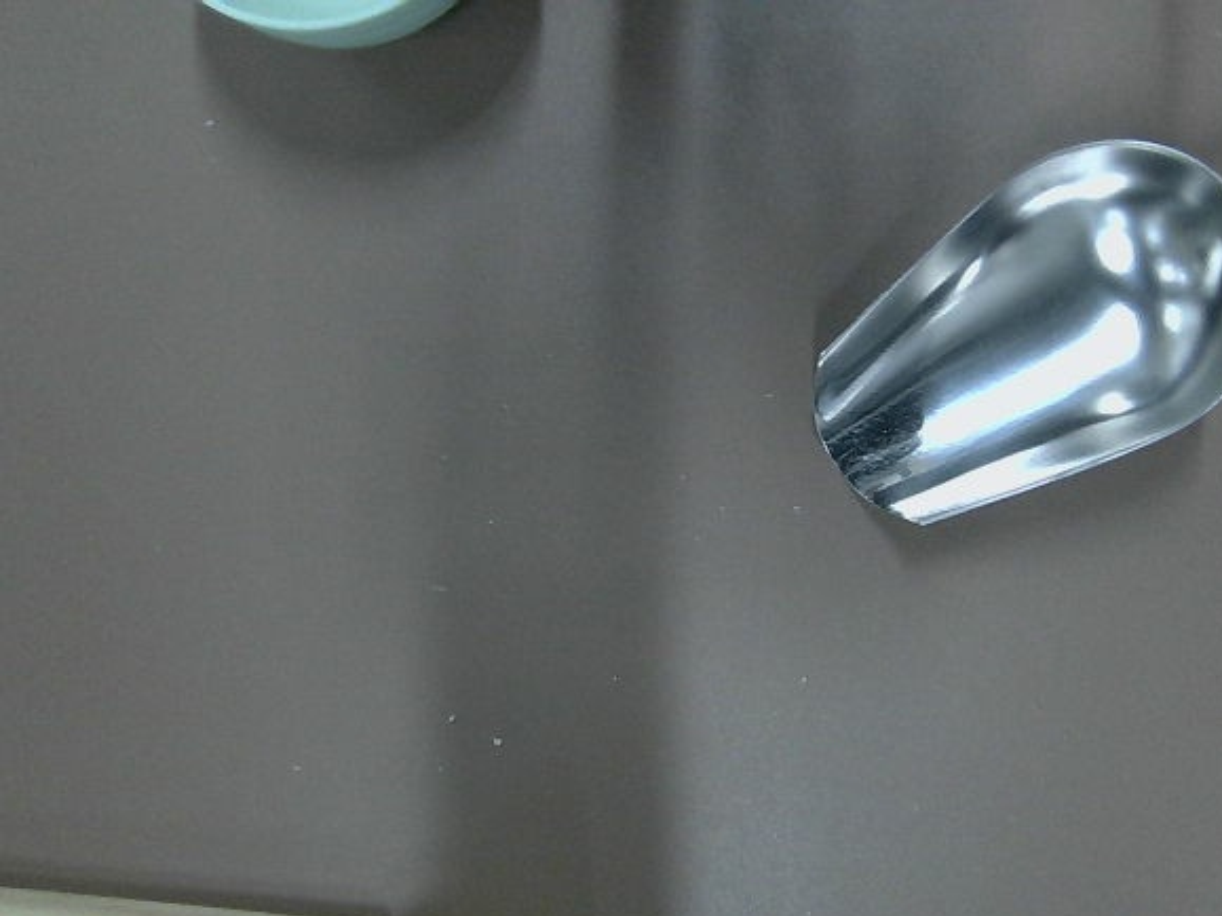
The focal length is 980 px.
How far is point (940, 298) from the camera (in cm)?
33.6
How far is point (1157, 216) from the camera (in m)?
0.323
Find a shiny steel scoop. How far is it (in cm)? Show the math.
Pixel: (1085, 315)
Endpoints: (1039, 163), (1151, 441)
Apparent size = √((1151 − 1039)² + (441 − 163)²) = 300 px
Real size ≈ 10.1 cm
Depth = focal length × real size ÷ apparent size = 980 × 10.1 ÷ 300 = 33.0 cm
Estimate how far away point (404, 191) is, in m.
0.373
